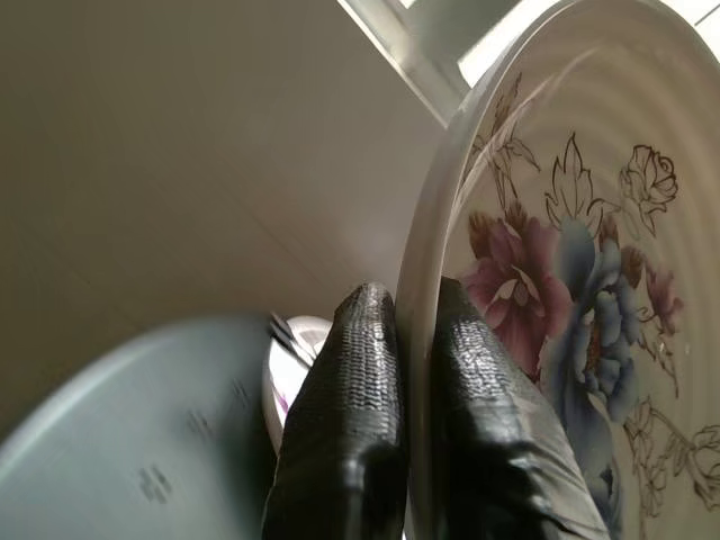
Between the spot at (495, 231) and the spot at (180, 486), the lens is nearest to the spot at (495, 231).
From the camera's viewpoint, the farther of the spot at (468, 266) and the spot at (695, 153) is the spot at (695, 153).
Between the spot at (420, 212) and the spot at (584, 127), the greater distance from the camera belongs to the spot at (584, 127).
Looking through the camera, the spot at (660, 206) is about 16.9cm away.
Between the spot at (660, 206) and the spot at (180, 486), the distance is 27.5cm.
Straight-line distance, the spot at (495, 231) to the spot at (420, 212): 5.9cm.
